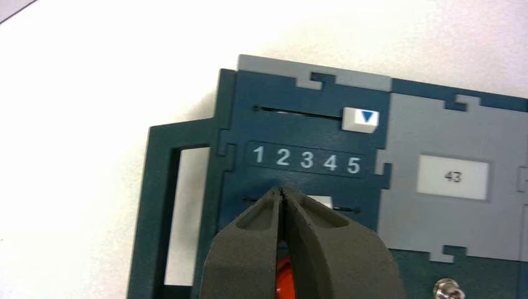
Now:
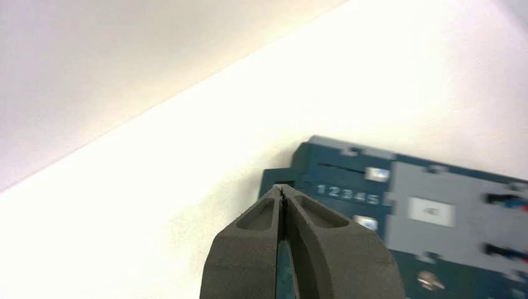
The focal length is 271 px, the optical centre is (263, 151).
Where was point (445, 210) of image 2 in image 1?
[476, 173]
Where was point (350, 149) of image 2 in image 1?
[310, 78]
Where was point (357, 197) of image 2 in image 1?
[325, 163]
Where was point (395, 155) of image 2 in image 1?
[390, 82]
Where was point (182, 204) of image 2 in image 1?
[60, 189]
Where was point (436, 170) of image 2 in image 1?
[463, 105]
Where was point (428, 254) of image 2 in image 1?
[446, 249]
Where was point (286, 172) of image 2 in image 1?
[192, 129]
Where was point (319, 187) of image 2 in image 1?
[258, 152]
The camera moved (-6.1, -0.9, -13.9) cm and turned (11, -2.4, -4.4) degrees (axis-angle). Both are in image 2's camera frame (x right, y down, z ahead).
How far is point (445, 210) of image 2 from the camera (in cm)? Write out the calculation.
Same point in image 1: (476, 173)
Lens distortion: small
Corrected for the turn = (476, 173) rotated by (-11, 2.4, 4.4) degrees = (500, 247)
Parallax in x = 500 - 445 = 55 px
Pixels from centre = 500 - 263 = 237 px
Depth = (focal length · move right - pixels from centre · move ahead) / parallax = (271 · (-6.1) - 237 · (-13.9)) / 55 = (-1653.1 - (-3294.3)) / 55 = 1641.2 / 55 = 29.8 cm
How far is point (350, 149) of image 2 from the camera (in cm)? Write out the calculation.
Same point in image 1: (310, 78)
Lens distortion: small
Corrected for the turn = (310, 78) rotated by (-11, 2.4, 4.4) degrees = (324, 135)
Parallax in x = 324 - 350 = -26 px
Pixels from centre = 324 - 263 = 61 px
Depth = (focal length · move right - pixels from centre · move ahead) / parallax = (271 · (-6.1) - 61 · (-13.9)) / (-26) = (-1653.1 - (-847.9)) / (-26) = -805.2 / (-26) = 31.0 cm
